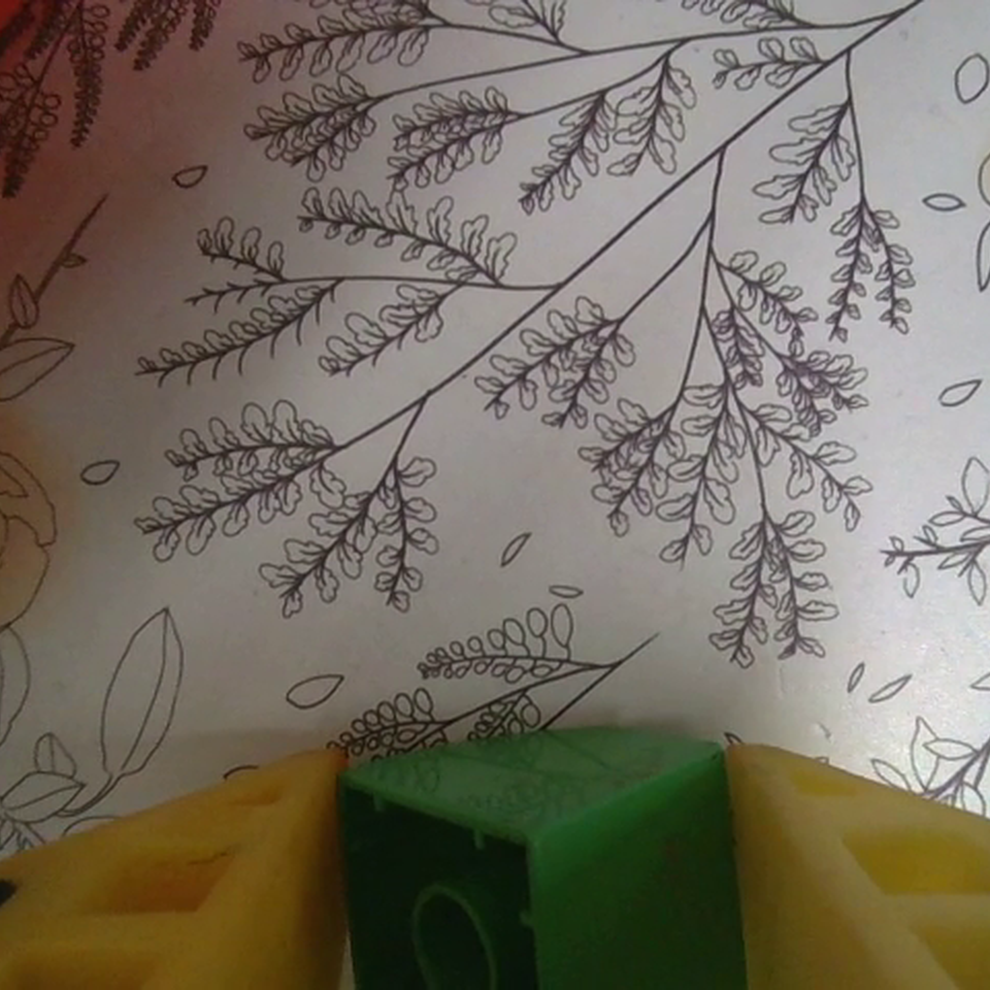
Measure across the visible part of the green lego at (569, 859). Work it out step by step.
Physical size ≈ 4.2 cm
Endpoints: (345, 859), (733, 859)
Size in pixels = 733 − 345 = 388 px
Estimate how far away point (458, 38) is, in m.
0.10
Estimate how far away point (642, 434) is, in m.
0.10
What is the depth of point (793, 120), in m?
0.10
